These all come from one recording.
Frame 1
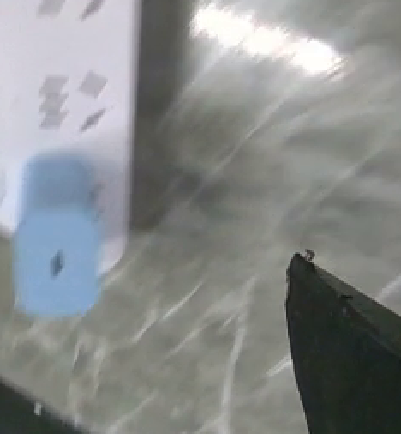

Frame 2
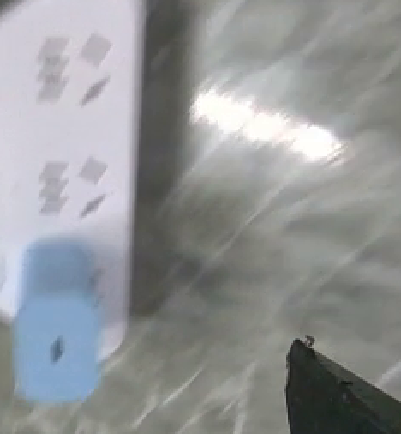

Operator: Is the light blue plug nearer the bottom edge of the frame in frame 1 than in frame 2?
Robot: no
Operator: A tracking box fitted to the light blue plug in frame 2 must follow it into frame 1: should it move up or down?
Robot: up
